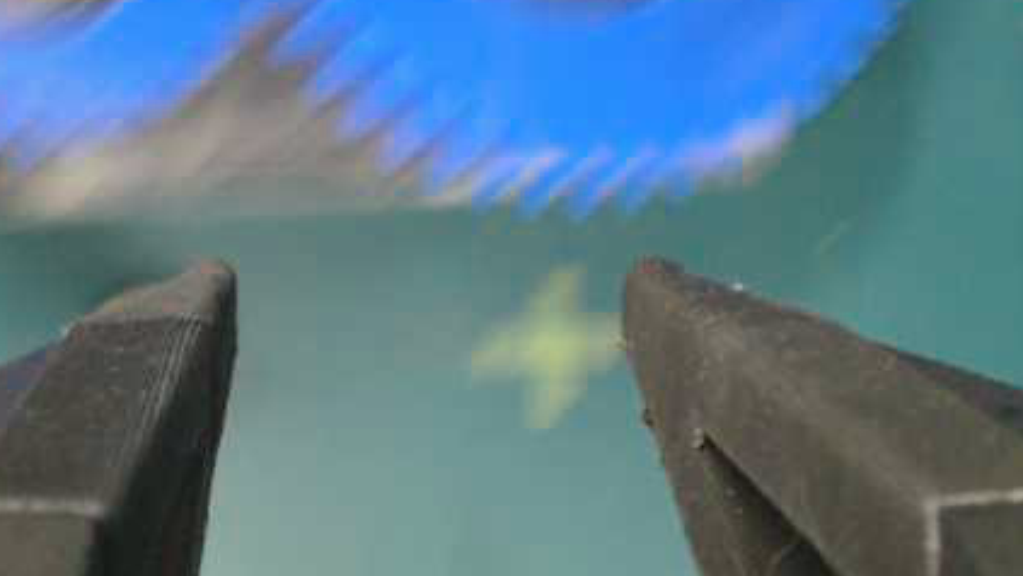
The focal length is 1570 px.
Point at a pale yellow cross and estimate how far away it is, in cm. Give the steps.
Pixel: (547, 344)
Opposite edges: (519, 313), (587, 382)
Span in the image = √((587 - 519)² + (382 - 313)²) = 97 px
True span ≈ 1.9 cm
Depth = focal length × true span / span in the image = 1570 × 1.9 / 97 = 30.8 cm
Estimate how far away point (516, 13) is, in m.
0.200
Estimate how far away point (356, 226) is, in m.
0.281
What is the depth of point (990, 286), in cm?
28.6
